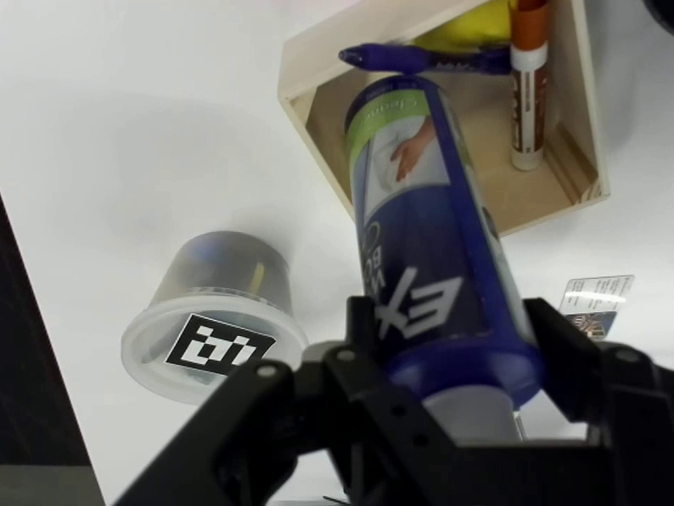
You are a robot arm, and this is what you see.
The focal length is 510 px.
1. What's the distance to the blue bottle at 424,232 from the camera position? [cm]
16.0 centimeters
2. how much further back is the surface at 12,20 compared to the surface at 475,226
[cm]
10.3 centimeters
3. At what distance from the camera does the surface at 414,315 appear? [cm]
14.4 centimeters
4. the camera and the surface at 635,145 more than 10 centimeters apart?
yes
5. Find the depth of the surface at 207,474. [cm]
8.6 centimeters
6. I'd like the distance from the camera to the surface at 238,90. [cm]
29.0 centimeters
